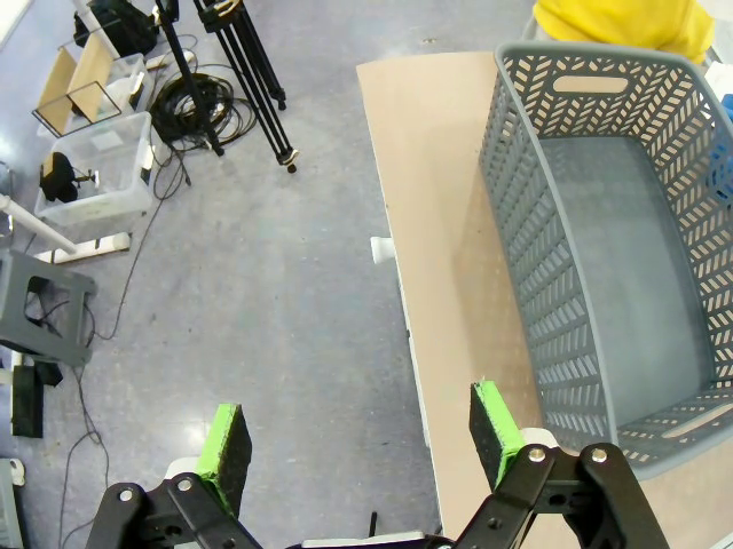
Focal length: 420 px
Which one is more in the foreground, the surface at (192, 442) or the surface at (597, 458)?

the surface at (597, 458)

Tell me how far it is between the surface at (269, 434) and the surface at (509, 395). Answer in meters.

around 0.987 metres

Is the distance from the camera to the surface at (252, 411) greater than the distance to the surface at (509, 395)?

yes

